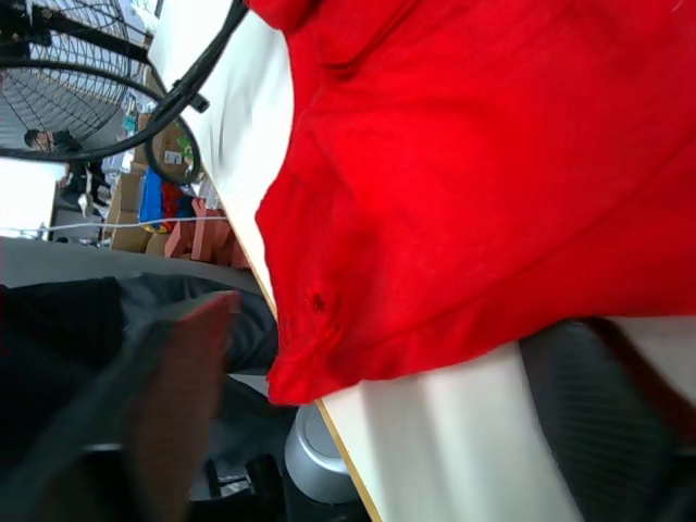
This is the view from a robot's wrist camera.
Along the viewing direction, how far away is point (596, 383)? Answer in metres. It's about 0.07 metres away.
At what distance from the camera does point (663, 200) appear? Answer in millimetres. Its depth is about 76 millimetres.
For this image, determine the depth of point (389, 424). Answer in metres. About 0.12 metres from the camera.
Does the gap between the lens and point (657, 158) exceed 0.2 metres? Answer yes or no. No.
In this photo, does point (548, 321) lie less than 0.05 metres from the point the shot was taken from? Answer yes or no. No.
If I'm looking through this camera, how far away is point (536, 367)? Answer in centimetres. It's 8 centimetres away.
